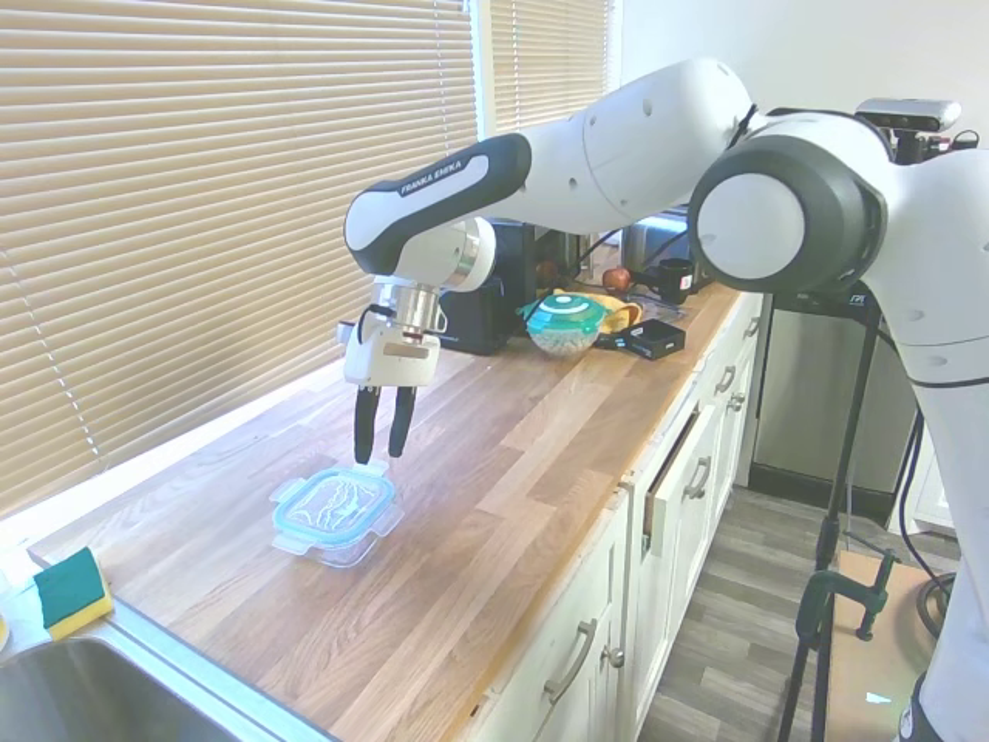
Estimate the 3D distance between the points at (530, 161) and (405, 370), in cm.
35.7
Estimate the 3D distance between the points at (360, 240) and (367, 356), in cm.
13.7
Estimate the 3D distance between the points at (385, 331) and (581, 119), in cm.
34.0
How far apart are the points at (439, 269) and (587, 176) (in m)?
0.227
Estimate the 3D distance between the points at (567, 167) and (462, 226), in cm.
19.6
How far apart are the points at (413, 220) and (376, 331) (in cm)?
16.4
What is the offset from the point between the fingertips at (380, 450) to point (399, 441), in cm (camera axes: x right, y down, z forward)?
1.9, -0.8, 3.6
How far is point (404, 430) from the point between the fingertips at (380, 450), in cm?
4.9
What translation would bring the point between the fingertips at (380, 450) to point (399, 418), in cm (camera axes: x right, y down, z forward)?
1.9, -4.0, 3.6
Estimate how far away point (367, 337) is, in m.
0.712
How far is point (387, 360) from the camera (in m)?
0.750
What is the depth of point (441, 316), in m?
0.841
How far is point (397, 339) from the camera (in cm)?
76.8
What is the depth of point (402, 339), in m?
0.780
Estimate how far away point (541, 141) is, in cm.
53.6
